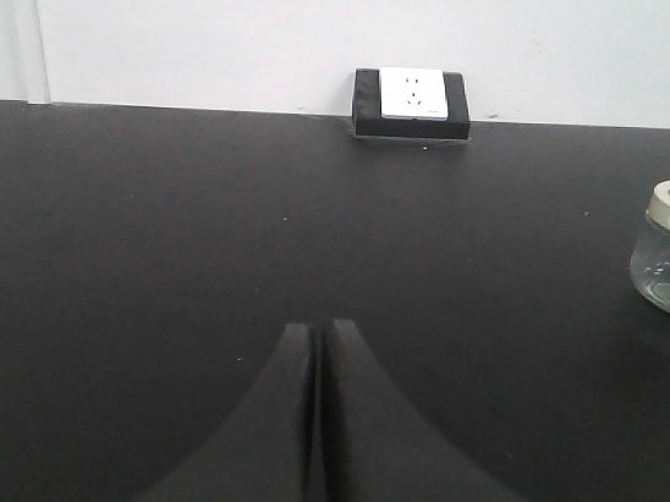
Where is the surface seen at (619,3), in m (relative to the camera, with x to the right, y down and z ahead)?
(0.376, -0.329, 0.785)

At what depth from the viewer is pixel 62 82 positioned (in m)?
0.799

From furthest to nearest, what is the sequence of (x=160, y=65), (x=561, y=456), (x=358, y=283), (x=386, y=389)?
(x=160, y=65), (x=358, y=283), (x=561, y=456), (x=386, y=389)

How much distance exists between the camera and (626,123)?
874 mm

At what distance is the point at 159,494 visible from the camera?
0.064 m

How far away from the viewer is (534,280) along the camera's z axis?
473 millimetres

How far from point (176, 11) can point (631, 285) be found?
2.046ft

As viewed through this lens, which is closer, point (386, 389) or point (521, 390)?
point (386, 389)

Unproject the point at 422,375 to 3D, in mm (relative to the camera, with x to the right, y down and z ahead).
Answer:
(53, 74, 367)

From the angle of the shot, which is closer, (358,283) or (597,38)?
(358,283)

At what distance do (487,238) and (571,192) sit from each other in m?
0.164

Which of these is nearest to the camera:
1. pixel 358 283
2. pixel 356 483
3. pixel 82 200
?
pixel 356 483

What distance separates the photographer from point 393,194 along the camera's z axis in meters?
0.604

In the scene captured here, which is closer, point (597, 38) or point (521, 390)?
point (521, 390)

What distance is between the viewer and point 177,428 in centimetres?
31.8

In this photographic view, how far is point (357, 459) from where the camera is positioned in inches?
2.85

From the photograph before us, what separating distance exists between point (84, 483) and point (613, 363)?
312mm

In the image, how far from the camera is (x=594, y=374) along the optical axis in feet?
1.241

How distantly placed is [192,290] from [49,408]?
129mm

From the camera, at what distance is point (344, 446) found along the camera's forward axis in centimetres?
7.8

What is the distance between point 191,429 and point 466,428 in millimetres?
146

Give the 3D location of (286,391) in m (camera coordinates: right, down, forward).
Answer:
(-0.007, 0.020, 0.088)
